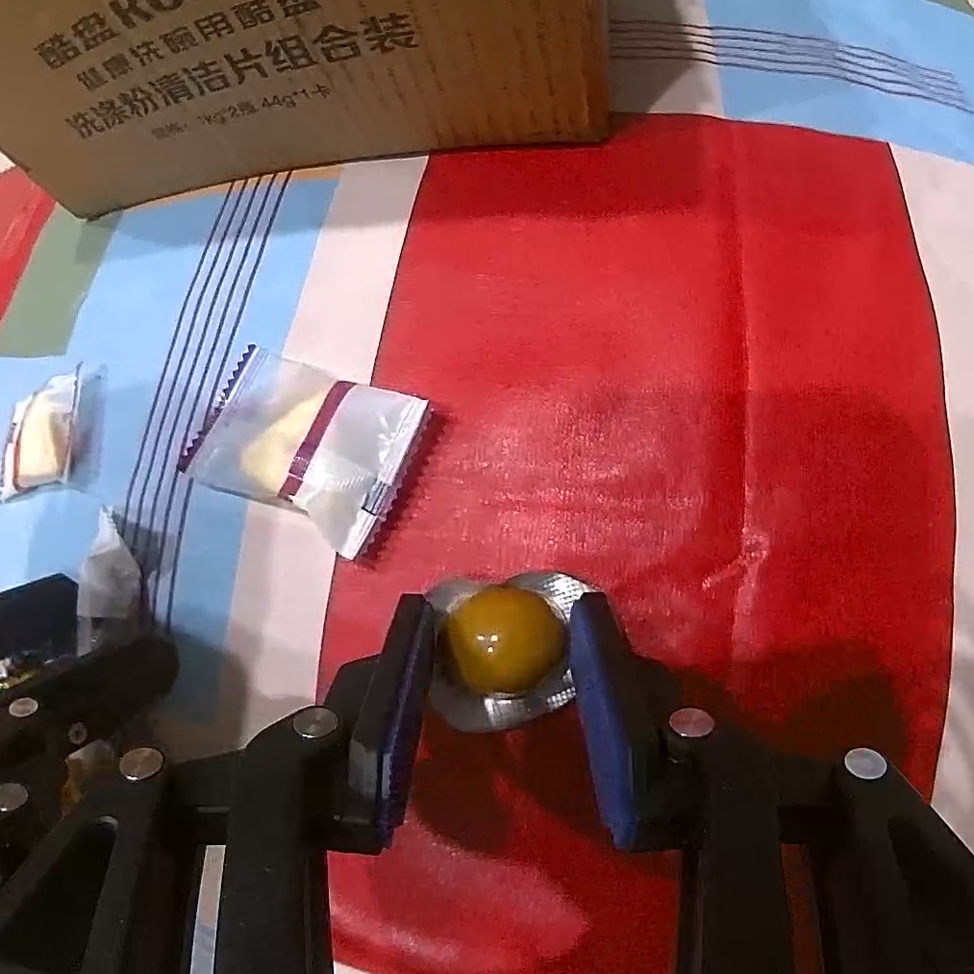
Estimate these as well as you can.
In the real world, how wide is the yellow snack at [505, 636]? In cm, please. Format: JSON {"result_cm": 2.4}
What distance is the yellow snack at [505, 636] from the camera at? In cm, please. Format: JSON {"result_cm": 11.4}
